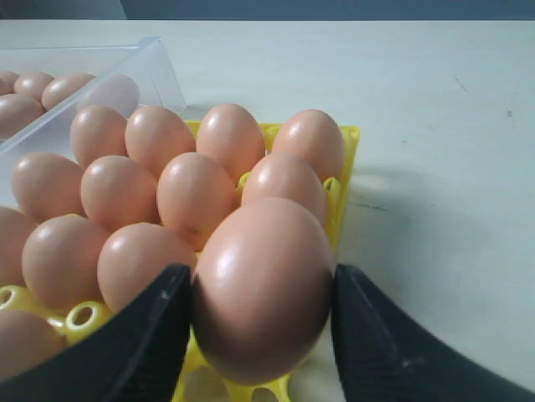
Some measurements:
In reality, the held egg is 37 millimeters wide.
The z-distance from the camera to the held egg is 110 millimeters.
